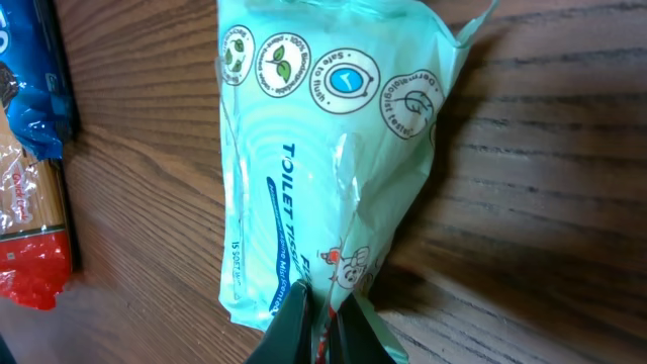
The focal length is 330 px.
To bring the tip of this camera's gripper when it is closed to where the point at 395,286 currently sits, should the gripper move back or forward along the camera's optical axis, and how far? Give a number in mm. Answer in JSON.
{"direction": "forward", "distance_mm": 18}

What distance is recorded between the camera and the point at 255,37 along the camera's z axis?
8.2 cm

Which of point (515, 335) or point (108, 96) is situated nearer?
point (515, 335)

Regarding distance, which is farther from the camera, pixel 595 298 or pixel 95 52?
pixel 95 52

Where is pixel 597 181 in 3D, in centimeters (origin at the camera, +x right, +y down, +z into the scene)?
(6.7, 0.0, 7.9)

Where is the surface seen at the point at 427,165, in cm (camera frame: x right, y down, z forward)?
(2.9, -0.4, 8.9)

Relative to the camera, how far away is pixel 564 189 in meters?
0.083

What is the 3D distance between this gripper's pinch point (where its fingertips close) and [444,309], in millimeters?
42

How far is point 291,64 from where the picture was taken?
78 mm

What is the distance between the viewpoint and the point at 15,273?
0.258m

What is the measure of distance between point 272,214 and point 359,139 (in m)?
0.030

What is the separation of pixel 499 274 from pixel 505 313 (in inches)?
0.46

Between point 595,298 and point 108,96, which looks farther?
point 108,96

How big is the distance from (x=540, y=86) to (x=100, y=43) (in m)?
0.250

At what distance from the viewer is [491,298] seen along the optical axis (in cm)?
9.6

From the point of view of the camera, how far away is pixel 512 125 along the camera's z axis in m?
0.087

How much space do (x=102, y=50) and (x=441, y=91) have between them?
229mm

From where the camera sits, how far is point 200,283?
0.598ft

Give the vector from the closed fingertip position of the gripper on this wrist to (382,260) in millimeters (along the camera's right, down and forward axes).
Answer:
(21, -8, 14)

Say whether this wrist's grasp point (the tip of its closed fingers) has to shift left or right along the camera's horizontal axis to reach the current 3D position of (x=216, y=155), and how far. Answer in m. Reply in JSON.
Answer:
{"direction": "left", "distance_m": 0.050}

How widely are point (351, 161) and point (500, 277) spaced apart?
0.193 ft

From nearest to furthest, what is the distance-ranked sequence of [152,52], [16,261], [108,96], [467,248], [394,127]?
[394,127] < [467,248] < [152,52] < [108,96] < [16,261]

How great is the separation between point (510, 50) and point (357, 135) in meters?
0.050

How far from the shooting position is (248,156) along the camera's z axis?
87 millimetres

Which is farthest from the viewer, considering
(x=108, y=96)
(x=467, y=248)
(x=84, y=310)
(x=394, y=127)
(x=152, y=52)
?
(x=84, y=310)

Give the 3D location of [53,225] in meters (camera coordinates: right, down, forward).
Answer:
(-0.224, 0.038, 0.272)

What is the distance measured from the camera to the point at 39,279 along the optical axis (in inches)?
10.35
